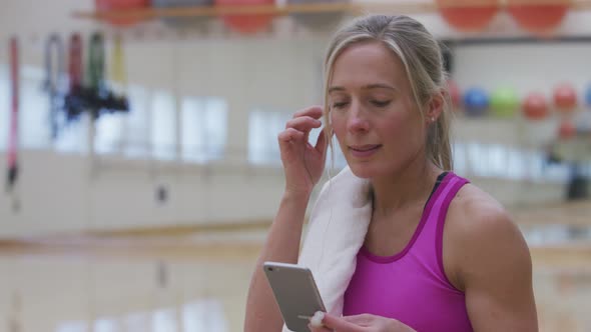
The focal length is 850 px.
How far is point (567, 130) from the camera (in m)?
10.27
